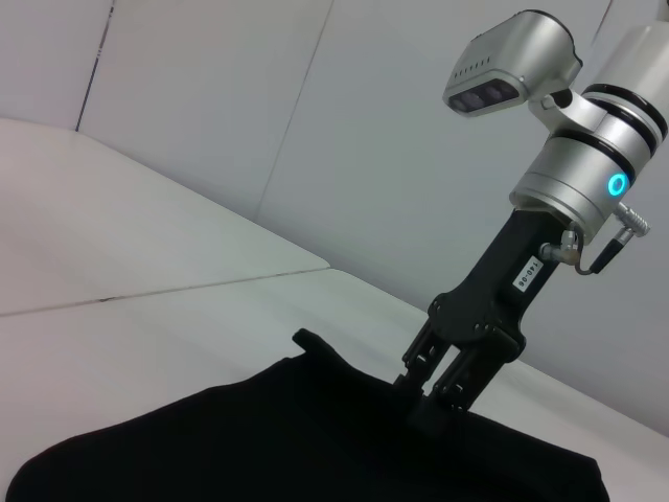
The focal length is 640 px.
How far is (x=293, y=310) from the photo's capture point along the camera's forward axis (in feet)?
2.246

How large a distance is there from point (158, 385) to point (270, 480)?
11.3cm

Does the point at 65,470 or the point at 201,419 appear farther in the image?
the point at 201,419

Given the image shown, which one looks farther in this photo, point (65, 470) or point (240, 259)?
point (240, 259)

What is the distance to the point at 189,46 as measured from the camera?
101.7cm

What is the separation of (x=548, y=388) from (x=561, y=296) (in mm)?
131

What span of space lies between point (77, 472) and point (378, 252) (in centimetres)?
64.8

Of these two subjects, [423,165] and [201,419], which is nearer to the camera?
[201,419]

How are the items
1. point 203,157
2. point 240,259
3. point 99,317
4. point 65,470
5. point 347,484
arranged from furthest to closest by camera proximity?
point 203,157 > point 240,259 > point 99,317 > point 347,484 > point 65,470

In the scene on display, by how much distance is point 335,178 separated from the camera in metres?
0.946

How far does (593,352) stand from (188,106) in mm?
702

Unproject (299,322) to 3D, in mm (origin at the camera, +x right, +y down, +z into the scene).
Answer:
(-29, 71, 658)

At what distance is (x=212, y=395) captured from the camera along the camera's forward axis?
0.432m

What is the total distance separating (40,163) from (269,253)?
324mm

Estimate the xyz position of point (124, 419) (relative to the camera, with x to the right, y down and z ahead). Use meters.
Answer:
(-0.122, 0.100, 0.388)

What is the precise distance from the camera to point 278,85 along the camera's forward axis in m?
0.968

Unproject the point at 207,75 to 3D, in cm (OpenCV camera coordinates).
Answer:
(-18.9, -28.2, 101.0)

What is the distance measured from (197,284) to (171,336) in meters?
0.133

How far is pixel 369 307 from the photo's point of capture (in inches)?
31.58

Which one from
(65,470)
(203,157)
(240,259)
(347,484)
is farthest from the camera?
(203,157)

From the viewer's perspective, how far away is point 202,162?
102.8 centimetres

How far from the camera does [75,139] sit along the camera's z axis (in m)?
1.067

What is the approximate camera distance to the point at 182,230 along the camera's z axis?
0.805m
